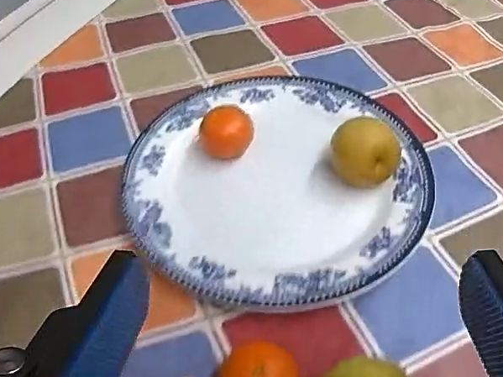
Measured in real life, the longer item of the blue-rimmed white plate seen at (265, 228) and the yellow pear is the blue-rimmed white plate.
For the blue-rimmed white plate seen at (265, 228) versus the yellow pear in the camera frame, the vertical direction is down.
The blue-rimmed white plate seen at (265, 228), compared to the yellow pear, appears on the left side in the image.
